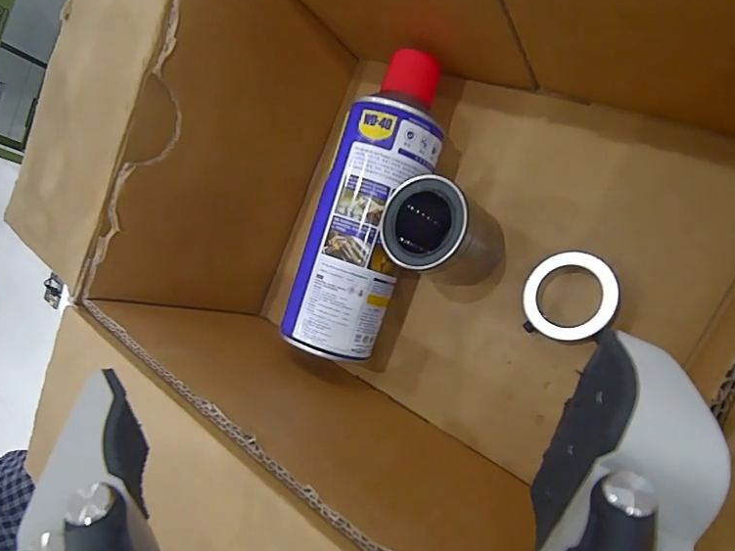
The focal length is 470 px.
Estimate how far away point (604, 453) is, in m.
0.079
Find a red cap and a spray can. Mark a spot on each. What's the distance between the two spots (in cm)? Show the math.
Red cap: pixel (414, 73), depth ≈ 27.9 cm
Spray can: pixel (388, 142), depth ≈ 26.8 cm
Difference in the image plane ≈ 5.1 cm
Depth difference = 27.9 − 26.8 = 1.1 cm
Straight-line distance = √(difference in the image plane² + depth difference²) = √(5.1² + 1.1²) = 5.2 cm
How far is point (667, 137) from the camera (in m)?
0.247
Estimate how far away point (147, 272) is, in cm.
30.1
